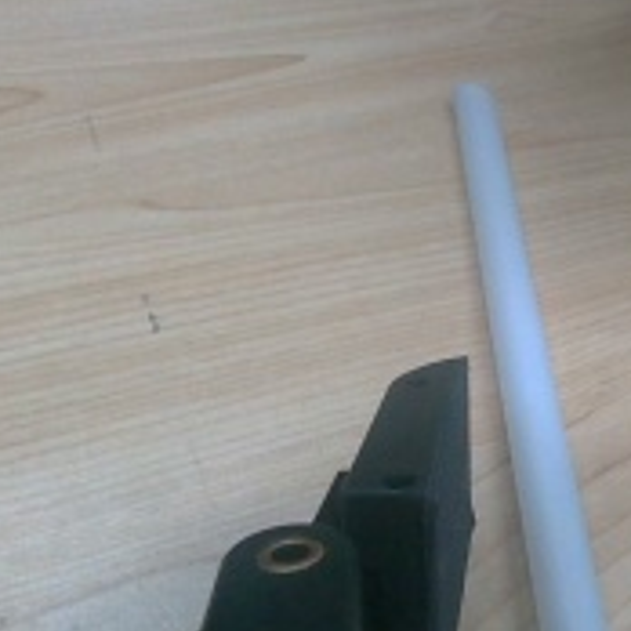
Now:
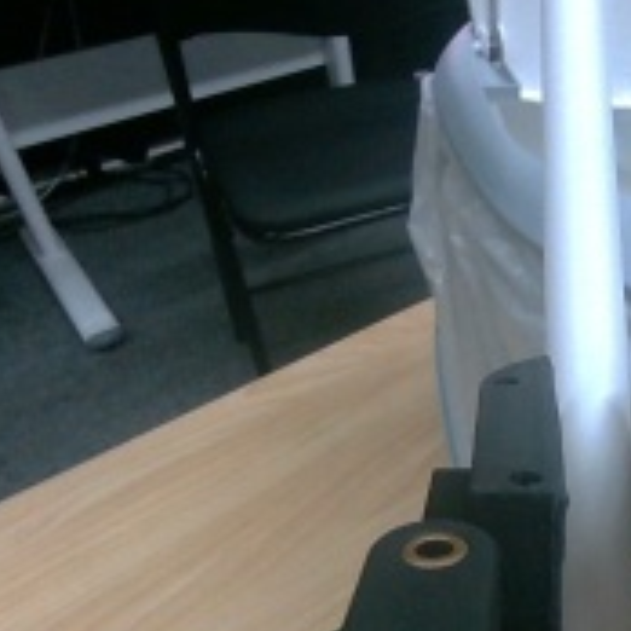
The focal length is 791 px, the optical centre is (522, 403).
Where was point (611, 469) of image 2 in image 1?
moved
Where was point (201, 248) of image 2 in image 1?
out of view
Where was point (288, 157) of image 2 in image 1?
out of view
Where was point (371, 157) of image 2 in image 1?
out of view
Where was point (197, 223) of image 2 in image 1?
out of view
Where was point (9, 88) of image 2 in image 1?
out of view
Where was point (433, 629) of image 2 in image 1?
on the gripper
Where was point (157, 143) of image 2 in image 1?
out of view
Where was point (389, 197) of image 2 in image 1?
out of view
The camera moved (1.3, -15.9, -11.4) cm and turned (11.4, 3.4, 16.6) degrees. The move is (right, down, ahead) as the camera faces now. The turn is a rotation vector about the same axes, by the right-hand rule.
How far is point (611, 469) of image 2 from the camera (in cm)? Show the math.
Same point in image 1: it moved, so can't triangulate
Estimated depth ≈ 10.5 cm
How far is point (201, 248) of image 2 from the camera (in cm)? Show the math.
Same point in image 1: out of view, so can't triangulate
Estimated depth ≈ 169.8 cm
